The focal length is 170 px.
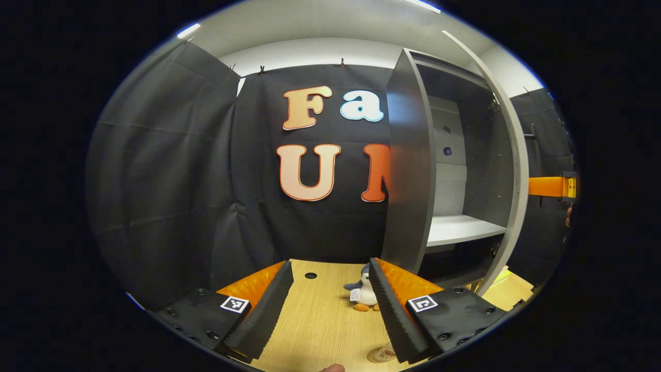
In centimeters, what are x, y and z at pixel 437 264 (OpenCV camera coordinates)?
(42.4, 34.0, 48.0)

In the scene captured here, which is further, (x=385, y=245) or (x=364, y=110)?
(x=364, y=110)

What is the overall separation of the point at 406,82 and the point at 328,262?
99.3cm

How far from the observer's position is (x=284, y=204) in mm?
858

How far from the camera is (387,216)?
25.79 inches

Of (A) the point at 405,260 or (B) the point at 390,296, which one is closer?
(B) the point at 390,296

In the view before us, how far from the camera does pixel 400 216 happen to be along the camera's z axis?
489 mm

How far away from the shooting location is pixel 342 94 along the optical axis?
0.811 meters

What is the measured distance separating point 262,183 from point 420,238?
808mm

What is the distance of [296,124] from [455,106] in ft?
2.815

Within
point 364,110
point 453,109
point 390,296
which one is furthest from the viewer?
point 364,110

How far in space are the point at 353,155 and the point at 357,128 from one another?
0.167m

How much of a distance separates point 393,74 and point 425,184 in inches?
20.59

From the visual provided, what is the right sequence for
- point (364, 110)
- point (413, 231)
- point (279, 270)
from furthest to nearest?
point (364, 110)
point (413, 231)
point (279, 270)

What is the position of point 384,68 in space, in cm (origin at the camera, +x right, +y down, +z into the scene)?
(37.9, -91.7, 78.9)

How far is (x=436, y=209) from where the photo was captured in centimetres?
58.9

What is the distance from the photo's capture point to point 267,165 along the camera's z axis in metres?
0.857

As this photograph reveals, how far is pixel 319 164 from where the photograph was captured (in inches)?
32.02

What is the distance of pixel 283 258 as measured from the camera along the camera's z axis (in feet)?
2.934

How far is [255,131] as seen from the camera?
2.696 ft

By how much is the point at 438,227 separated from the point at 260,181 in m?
0.864

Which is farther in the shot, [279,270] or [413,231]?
[413,231]

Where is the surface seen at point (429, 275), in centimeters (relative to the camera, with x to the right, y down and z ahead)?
(35.3, 34.6, 42.5)
